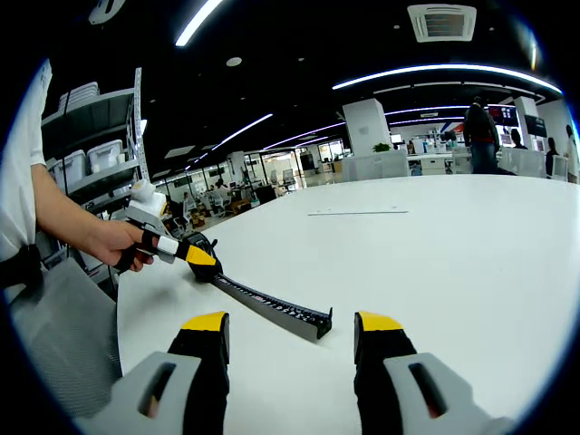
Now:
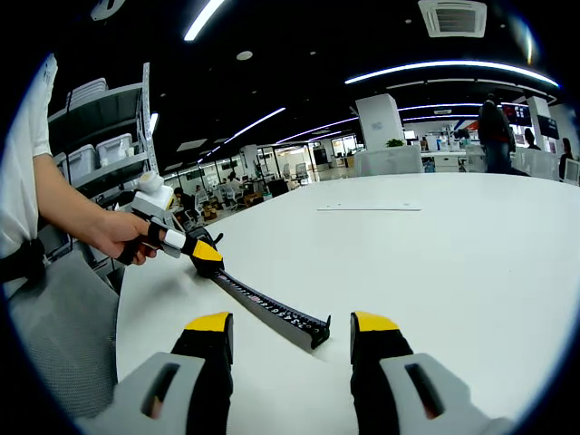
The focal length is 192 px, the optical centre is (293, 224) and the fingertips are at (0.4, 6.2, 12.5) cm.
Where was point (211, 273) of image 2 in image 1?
[210, 277]
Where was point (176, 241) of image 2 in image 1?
[169, 247]
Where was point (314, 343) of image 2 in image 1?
[320, 333]
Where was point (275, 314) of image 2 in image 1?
[280, 311]
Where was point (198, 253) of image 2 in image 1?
[191, 258]
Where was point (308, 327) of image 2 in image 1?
[312, 320]
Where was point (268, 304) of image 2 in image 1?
[272, 303]
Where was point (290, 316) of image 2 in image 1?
[294, 312]
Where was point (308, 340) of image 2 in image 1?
[313, 331]
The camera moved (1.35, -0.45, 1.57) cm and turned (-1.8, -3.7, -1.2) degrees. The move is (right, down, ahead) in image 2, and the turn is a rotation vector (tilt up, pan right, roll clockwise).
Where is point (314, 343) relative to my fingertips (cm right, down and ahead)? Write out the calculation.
In image 1: (320, 333)
Lens distortion: significant, but it mostly cancels in the depth
Without the rotation = (320, 333) rotated by (1.8, 3.7, 1.2) degrees = (330, 327)
Shift in x = 330 - 314 = 16 px
Pixels from centre = 330 - 293 = 37 px
Depth = (focal length * move right - pixels from centre * move ahead) / shift = (192 * 1.35 - 37 * 1.57) / 16 = (259.2 - 58.09) / 16 = 201.11 / 16 = 12.6 cm
Right of the camera ≈ 1.6 cm
Down from the camera ≈ 9.1 cm
Offset = (right, down, depth) - fingertips = (1.6, 9.1, 12.6) - (0.4, 6.2, 12.5) = (1.2, 2.9, 0.1) cm
Between the fingers? no
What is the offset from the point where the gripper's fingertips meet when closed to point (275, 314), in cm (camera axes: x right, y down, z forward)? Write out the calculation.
In image 1: (280, 311)
Lens distortion: small
Without the rotation = (280, 311) rotated by (1.8, 3.7, 1.2) degrees = (291, 303)
Shift in x = 291 - 275 = 16 px
Pixels from centre = 291 - 293 = -2 px
Depth = (focal length * move right - pixels from centre * move ahead) / shift = (192 * 1.35 - (-2) * 1.57) / 16 = (259.2 - (-3.14)) / 16 = 262.34 / 16 = 16.4 cm
Right of the camera ≈ -1.6 cm
Down from the camera ≈ 8.4 cm
Offset = (right, down, depth) - fingertips = (-1.6, 8.4, 16.4) - (0.4, 6.2, 12.5) = (-2.0, 2.2, 3.9) cm
Between the fingers? no
